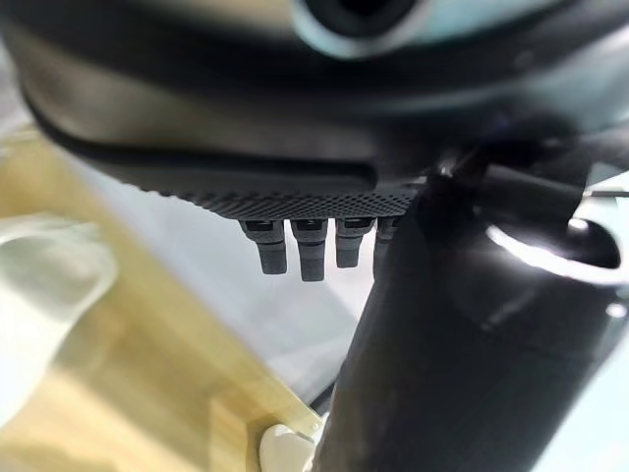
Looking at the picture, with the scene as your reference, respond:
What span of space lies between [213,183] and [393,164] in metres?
0.039

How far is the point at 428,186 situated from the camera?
0.063 metres

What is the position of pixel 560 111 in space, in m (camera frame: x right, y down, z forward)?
(0.039, -0.023, 0.051)

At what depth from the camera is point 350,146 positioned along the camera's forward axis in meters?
0.057

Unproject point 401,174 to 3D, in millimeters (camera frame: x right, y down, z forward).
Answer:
(15, -16, 63)

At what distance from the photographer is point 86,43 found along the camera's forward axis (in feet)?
0.135

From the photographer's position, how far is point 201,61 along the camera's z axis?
4.5cm

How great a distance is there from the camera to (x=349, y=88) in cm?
4.8

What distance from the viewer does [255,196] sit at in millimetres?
74

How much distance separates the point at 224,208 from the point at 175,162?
2.5 centimetres

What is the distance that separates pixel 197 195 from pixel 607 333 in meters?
0.086

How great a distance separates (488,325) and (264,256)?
4.28 inches

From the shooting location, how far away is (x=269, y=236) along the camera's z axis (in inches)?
5.15

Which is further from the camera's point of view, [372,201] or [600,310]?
[372,201]

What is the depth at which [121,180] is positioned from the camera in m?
0.065

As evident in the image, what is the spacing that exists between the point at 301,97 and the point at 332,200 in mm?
31

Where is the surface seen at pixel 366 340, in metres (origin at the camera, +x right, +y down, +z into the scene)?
(0.009, 0.022, 0.072)

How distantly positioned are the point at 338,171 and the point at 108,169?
0.047 metres

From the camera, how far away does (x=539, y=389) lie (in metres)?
0.055
